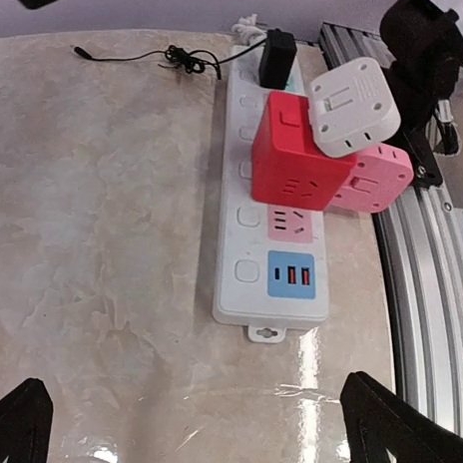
If the image is read out row by row starting from the top, is the black adapter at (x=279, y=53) reached after the pink block at (x=381, y=174)? No.
If the black adapter and the pink block at (x=381, y=174) are sorted by x with reverse=True, which ends up last, the black adapter or the pink block at (x=381, y=174)? The black adapter.
Sweeping across the image from its left edge, which of the pink block at (x=381, y=174) or the black adapter would the gripper draw level with first? The black adapter.
